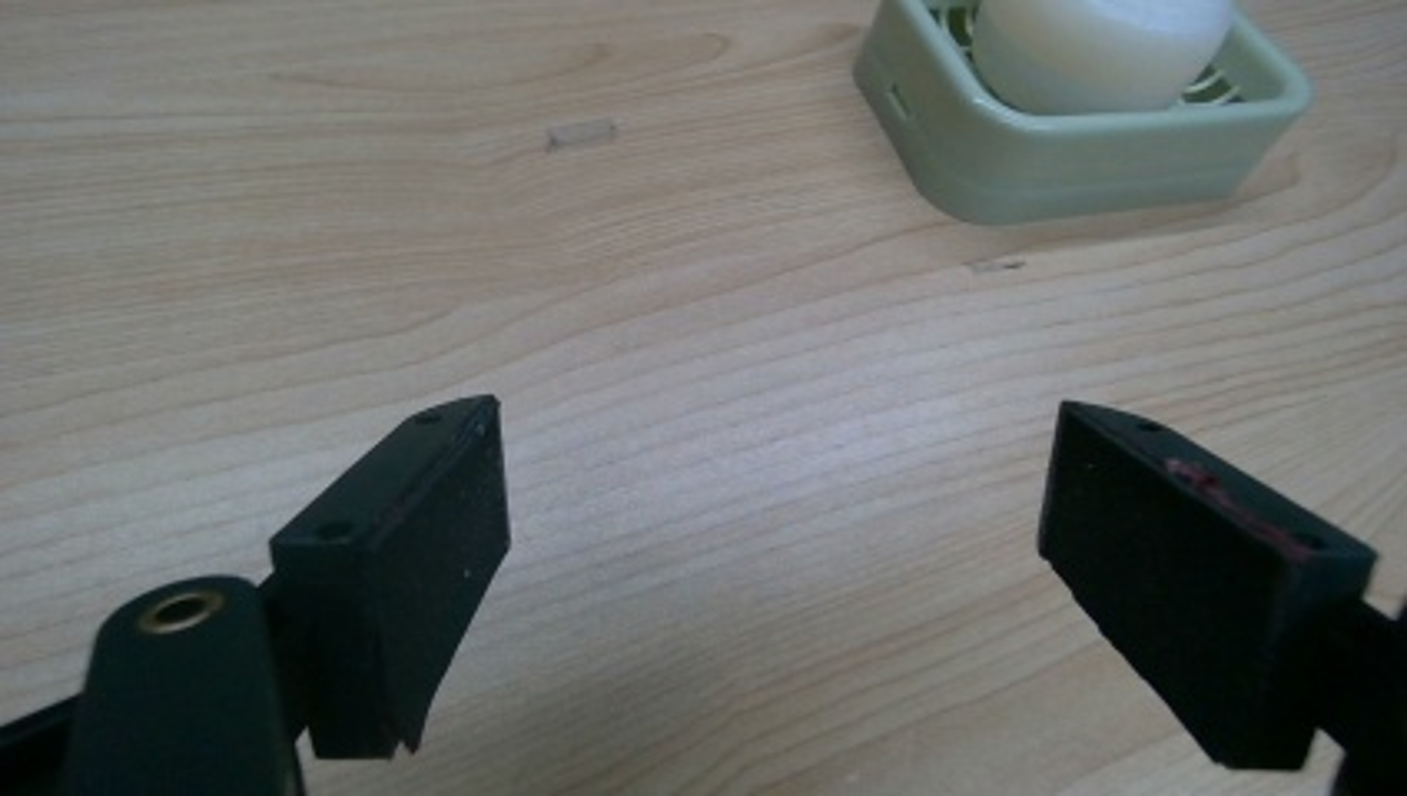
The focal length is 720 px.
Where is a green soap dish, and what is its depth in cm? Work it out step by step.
Position in the image: (1010, 167)
Edge pixels: (875, 107), (1286, 127)
Span in pixels = √((1286 - 875)² + (127 - 107)²) = 411 px
Real span ≈ 12.2 cm
Distance = focal length × real span / span in pixels = 720 × 12.2 / 411 = 21.4 cm
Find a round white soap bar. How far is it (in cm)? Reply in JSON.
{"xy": [1076, 58], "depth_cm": 19.5}
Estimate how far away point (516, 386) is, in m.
0.17
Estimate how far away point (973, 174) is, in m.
0.20
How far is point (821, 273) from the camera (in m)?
0.20
